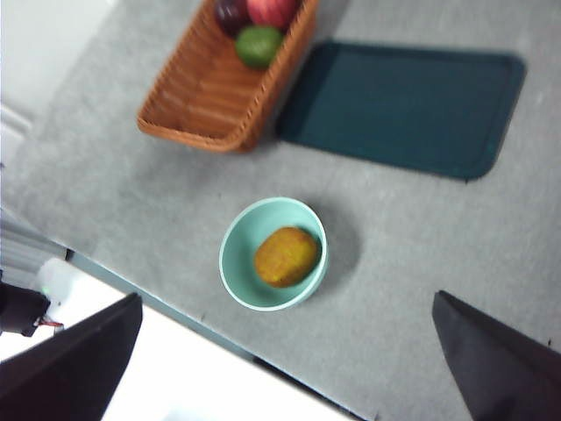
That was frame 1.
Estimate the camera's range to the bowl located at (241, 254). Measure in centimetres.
44.6

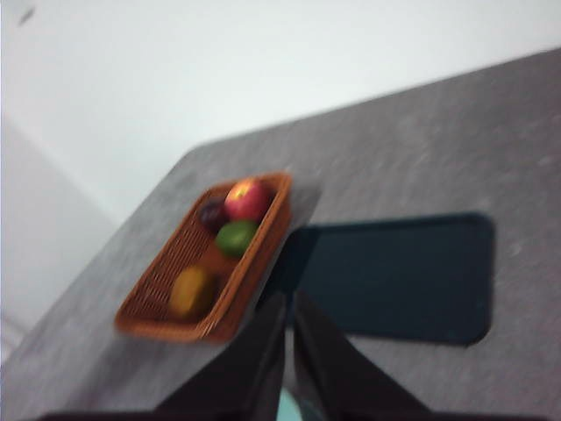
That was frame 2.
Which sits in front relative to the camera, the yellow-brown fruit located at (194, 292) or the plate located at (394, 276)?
plate

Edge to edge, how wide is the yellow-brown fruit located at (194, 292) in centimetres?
5.6

